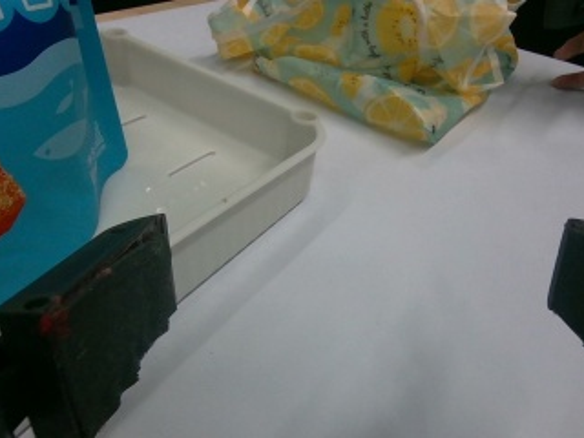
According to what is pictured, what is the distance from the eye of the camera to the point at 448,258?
0.198m

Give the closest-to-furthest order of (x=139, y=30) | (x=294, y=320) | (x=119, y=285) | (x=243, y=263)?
(x=119, y=285), (x=294, y=320), (x=243, y=263), (x=139, y=30)

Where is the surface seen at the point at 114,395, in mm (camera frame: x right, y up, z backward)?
(-31, -31, -72)

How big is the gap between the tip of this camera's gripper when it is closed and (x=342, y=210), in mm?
109

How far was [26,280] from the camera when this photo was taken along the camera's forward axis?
0.165m

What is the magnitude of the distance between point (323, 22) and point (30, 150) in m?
0.236

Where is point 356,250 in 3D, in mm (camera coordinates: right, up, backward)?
(33, -16, -198)

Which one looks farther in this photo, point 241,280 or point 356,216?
point 356,216

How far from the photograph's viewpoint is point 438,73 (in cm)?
27.8

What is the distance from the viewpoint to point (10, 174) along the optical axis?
14.3cm

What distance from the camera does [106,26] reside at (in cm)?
40.0

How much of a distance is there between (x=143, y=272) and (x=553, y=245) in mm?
218

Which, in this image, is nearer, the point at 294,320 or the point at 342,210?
the point at 294,320

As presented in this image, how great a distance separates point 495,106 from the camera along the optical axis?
0.336 m

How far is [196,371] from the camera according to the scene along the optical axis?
14.9 cm

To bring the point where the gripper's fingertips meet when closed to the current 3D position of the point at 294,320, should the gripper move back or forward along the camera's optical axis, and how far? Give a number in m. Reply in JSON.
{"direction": "forward", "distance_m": 0.054}

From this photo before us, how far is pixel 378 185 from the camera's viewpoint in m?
0.239

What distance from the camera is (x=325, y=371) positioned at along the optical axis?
0.150 meters

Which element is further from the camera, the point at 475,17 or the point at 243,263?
the point at 475,17

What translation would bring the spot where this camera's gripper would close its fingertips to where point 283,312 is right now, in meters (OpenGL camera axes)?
(-0.022, -0.032, -0.056)

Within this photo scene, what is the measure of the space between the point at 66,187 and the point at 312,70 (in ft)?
0.642

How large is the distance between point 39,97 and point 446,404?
7.15 inches

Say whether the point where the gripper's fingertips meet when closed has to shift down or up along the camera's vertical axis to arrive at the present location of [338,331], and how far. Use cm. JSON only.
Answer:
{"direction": "down", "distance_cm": 3.9}

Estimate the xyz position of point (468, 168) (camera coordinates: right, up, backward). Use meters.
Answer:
(0.120, 0.034, -0.260)

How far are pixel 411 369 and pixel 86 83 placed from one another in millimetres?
175

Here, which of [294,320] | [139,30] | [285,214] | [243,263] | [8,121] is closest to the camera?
[8,121]

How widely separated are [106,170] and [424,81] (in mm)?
225
